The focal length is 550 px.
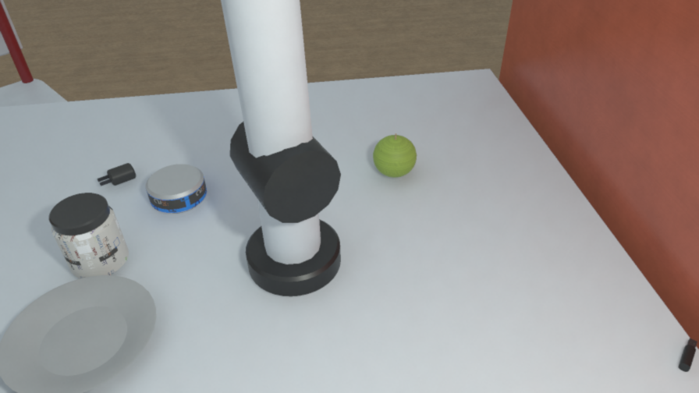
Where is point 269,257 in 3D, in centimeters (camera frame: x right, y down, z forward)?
(-10.1, 7.7, 68.6)

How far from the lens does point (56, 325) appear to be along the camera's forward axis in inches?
25.51

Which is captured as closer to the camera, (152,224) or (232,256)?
(232,256)

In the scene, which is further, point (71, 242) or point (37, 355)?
point (71, 242)

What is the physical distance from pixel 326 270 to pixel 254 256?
0.093 meters

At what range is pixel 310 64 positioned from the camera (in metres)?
2.536

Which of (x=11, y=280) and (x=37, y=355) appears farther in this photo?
(x=11, y=280)

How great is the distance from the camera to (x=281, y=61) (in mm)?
508

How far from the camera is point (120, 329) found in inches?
25.28

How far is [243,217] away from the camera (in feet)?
2.622

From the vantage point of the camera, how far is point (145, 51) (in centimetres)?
267.7

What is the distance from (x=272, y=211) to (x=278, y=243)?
0.082m

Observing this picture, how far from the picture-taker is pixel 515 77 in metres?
1.102

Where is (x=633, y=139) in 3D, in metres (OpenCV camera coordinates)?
(0.385, -0.077, 0.740)

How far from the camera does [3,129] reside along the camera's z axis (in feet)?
3.268

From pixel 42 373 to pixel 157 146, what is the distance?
0.448 m

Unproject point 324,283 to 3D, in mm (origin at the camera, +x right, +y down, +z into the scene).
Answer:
(-32, 109, 685)

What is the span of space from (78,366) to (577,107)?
2.597 ft

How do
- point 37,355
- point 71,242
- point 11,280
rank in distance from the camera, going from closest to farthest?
1. point 37,355
2. point 71,242
3. point 11,280

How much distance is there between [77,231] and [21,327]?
12.5 cm

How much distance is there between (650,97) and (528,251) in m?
0.250

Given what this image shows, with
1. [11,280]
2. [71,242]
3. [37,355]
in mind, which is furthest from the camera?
[11,280]

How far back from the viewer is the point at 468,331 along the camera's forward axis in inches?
25.07
